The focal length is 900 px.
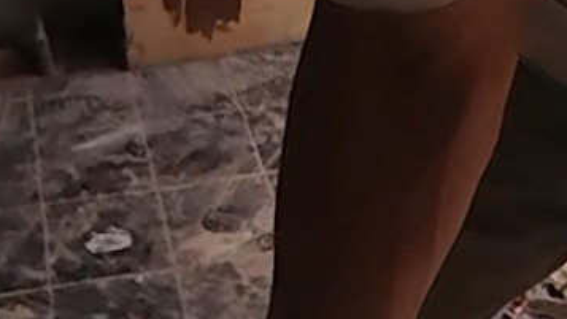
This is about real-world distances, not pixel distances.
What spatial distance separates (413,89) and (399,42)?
0.069ft

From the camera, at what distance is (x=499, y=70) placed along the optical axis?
360 mm

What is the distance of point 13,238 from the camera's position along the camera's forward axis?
1487mm

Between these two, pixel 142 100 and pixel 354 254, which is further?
pixel 142 100

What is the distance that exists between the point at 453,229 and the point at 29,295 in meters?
1.12

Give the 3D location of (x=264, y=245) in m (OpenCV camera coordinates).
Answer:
(-0.031, 0.140, 1.467)

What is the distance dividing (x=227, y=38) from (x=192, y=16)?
0.10 metres

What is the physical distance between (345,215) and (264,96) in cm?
149.3

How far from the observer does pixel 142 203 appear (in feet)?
5.19

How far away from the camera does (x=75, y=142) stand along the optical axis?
5.596 ft

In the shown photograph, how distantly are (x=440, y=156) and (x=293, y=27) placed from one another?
1658 millimetres

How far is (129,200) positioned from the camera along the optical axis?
1.58 meters

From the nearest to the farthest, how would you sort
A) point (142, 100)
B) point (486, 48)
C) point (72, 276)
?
point (486, 48)
point (72, 276)
point (142, 100)

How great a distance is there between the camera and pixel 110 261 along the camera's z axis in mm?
1462

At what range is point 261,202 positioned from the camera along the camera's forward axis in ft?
5.12

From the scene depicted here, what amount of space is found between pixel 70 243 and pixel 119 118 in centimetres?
37.3

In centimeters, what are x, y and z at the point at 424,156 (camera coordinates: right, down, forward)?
(5.7, -0.1, 36.1)

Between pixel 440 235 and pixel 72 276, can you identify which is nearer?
pixel 440 235

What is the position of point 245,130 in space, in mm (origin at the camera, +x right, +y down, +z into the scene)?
(-74, -55, 1750)

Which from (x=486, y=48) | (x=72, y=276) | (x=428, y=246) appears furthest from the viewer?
(x=72, y=276)

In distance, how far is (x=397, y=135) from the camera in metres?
0.36

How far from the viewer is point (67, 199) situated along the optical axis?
5.102 ft

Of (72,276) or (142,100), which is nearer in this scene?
(72,276)
